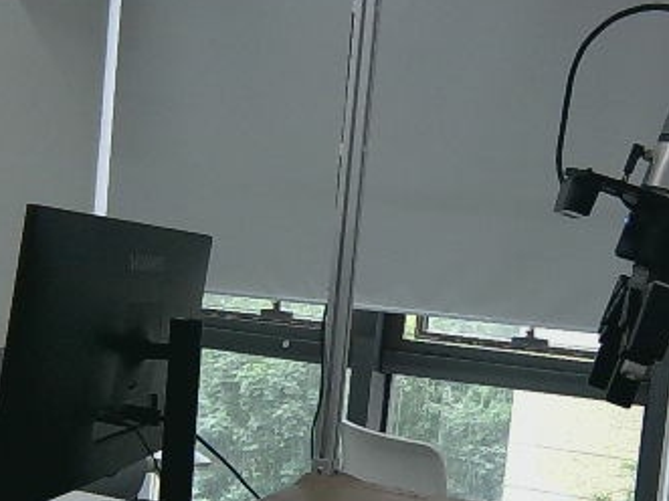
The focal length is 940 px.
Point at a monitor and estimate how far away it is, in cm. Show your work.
Pixel: (96, 394)
Opposite edges: (88, 486), (123, 220)
Size in the image = sqrt((123 - 88)^2 + (486 - 220)^2) = 268 px
Real size ≈ 31.7 cm
Distance = focal length * real size / size in the image = 940 * 31.7 / 268 = 111.2 cm
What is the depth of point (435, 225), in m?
2.596
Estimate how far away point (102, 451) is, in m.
1.133
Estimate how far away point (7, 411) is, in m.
0.924
